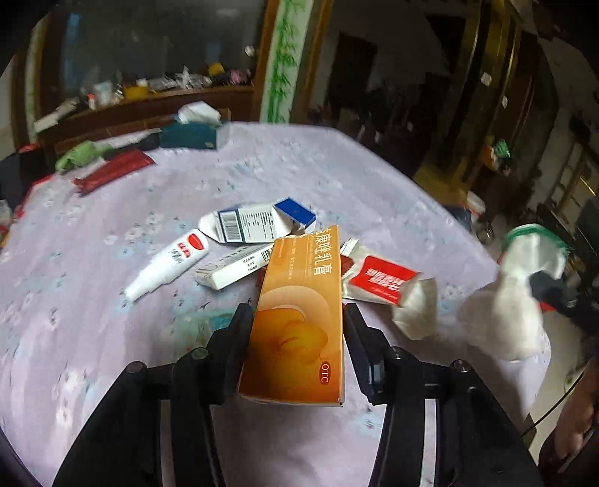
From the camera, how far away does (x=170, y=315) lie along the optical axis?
0.563 ft

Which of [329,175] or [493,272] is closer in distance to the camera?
[493,272]

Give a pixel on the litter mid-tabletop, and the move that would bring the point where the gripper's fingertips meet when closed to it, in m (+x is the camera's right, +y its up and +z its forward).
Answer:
[299, 168], offset (0.003, 0.189, 0.292)

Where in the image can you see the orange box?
(299, 321)

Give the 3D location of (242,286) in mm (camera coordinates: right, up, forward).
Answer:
(-52, -35, 210)

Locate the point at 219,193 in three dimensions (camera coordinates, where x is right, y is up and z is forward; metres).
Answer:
(-0.115, 0.082, 0.317)

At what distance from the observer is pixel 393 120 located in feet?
8.89

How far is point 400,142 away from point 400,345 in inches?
128.21

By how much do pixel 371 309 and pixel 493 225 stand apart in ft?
11.14

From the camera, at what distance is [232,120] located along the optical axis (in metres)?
0.93

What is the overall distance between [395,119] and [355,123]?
65.4 centimetres

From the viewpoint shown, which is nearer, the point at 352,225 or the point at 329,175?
the point at 352,225

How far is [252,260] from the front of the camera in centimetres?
18.9

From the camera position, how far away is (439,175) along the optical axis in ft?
5.80

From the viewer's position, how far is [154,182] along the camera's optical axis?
0.32 m

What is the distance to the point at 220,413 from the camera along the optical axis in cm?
12.4

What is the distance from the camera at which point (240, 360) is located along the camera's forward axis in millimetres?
85

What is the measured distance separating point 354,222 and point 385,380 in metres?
0.27

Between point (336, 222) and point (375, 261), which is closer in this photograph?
point (375, 261)
